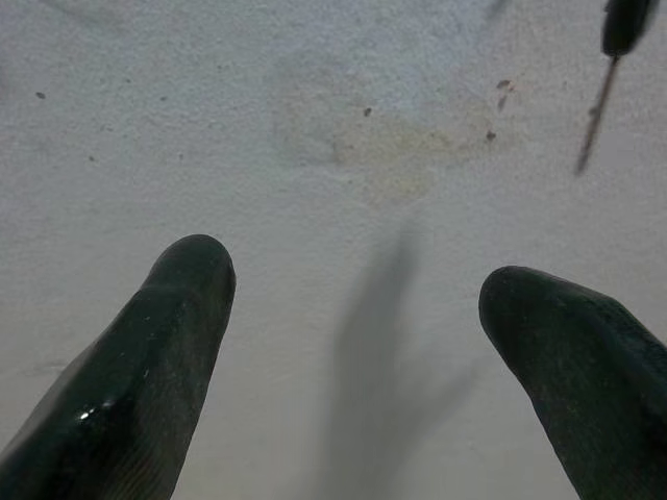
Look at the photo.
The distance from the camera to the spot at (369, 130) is 21.5 centimeters.
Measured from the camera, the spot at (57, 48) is 18.3 centimeters away.
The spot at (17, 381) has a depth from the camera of 30.2 centimeters.
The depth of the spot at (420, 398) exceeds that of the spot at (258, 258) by 9.1 centimeters.
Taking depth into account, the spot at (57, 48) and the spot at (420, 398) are 33.0 centimeters apart.
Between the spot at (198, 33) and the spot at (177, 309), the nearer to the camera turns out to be the spot at (177, 309).
